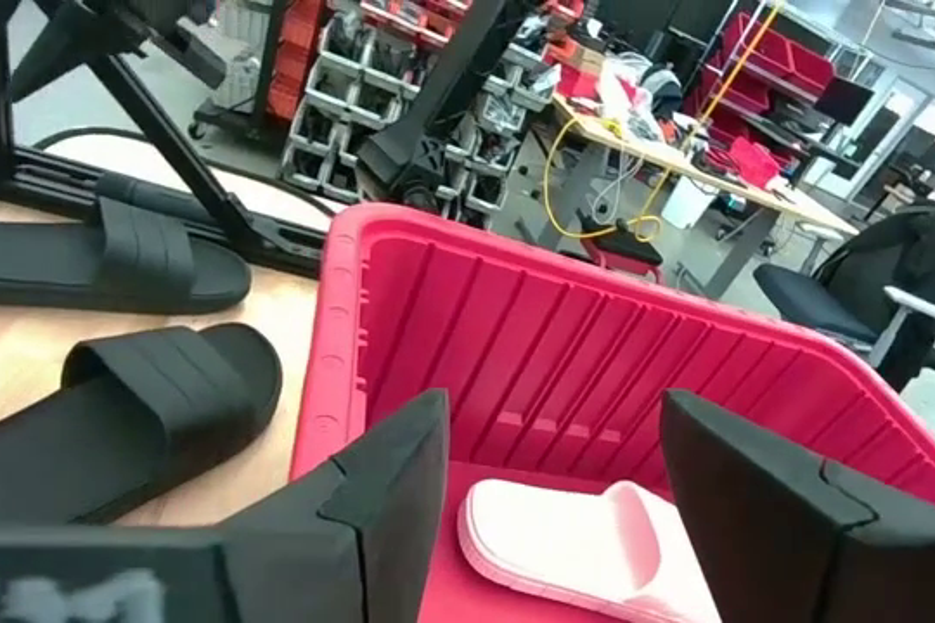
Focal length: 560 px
Prompt: Is the black slide at 163,404 closer to the image's right edge than to its left edge?
Response: No

Prompt: If the gripper moved sideways into the black slide at 163,404, which side of the gripper, left or right, would trail behind the contact, as the camera sees it?
Response: Right

